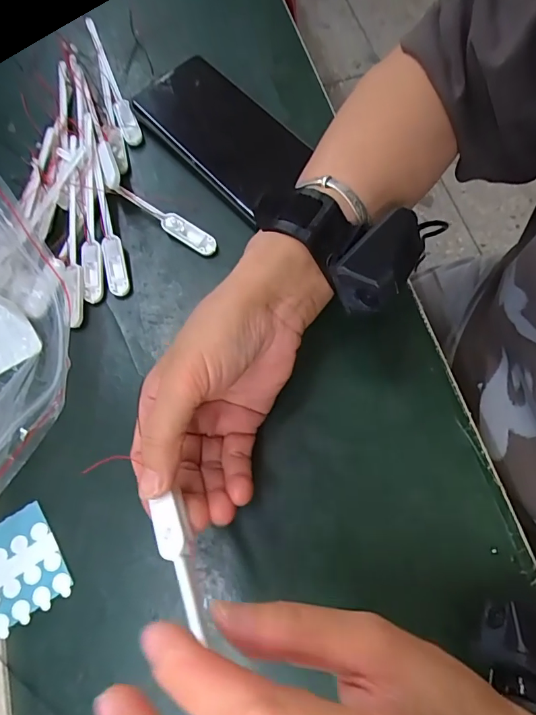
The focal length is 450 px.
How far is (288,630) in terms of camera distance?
159mm

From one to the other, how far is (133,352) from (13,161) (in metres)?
0.198

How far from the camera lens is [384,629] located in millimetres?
168

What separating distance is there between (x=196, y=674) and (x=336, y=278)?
0.591ft

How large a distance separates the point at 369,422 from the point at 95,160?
27.3cm

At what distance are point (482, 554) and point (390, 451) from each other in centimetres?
7.5

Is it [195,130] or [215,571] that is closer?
[215,571]

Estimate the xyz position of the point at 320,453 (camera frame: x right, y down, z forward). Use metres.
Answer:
(0.032, 0.059, 0.275)

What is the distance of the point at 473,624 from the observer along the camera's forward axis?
24.0 centimetres

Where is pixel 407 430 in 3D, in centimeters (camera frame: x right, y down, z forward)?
(8.7, 4.6, 28.0)

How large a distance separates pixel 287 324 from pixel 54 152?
0.813ft

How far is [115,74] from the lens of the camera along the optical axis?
378mm

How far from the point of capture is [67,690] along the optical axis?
0.802ft

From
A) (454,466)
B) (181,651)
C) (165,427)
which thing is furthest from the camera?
(454,466)

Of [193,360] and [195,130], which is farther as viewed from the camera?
[195,130]

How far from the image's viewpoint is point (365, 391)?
288 millimetres

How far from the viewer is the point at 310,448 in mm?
276

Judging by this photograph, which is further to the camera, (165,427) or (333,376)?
(333,376)

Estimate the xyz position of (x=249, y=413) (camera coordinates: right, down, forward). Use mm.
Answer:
(-11, 34, 268)

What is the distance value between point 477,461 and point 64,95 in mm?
420

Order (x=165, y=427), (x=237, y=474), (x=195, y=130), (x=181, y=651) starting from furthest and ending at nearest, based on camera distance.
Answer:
(x=195, y=130)
(x=237, y=474)
(x=165, y=427)
(x=181, y=651)

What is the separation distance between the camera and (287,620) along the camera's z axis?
6.37 inches

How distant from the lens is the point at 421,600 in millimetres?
248
